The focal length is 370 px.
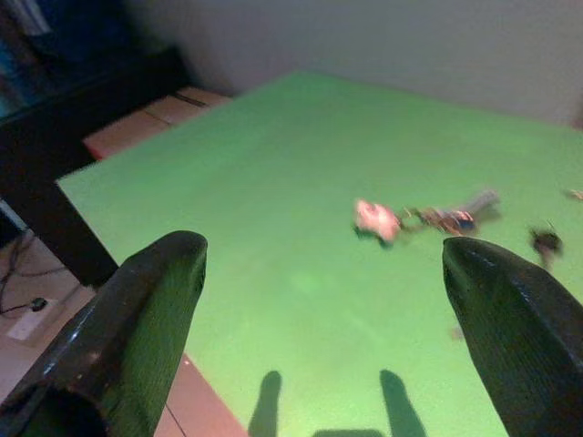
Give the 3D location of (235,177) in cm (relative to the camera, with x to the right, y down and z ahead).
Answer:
(-7.0, -5.2, 44.6)

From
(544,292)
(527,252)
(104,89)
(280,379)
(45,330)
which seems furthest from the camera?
(45,330)

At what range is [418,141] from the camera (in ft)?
1.466

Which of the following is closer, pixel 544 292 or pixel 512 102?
pixel 544 292

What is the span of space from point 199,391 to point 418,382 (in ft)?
0.494

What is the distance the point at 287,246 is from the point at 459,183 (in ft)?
0.615

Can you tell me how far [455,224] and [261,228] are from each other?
0.181m

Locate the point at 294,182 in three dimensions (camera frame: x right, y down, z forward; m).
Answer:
(0.001, -0.044, 0.421)

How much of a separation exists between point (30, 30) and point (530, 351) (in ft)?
4.077

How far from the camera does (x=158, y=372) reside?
0.245 ft

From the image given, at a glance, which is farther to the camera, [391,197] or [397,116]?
[397,116]

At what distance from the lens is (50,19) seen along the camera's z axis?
0.933 metres

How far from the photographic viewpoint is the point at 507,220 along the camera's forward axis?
330mm

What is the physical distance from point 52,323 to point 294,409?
1.030m

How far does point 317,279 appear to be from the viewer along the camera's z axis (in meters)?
0.316

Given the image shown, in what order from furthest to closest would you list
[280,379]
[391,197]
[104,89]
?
[104,89]
[391,197]
[280,379]

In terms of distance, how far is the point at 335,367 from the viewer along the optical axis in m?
0.259

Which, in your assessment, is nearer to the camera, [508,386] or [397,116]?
[508,386]

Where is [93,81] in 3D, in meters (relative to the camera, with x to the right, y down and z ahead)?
(-0.458, -0.321, 0.843)

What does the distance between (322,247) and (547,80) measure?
32.2cm

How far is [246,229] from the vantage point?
374 mm

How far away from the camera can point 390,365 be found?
253 mm

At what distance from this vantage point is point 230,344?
0.283 m
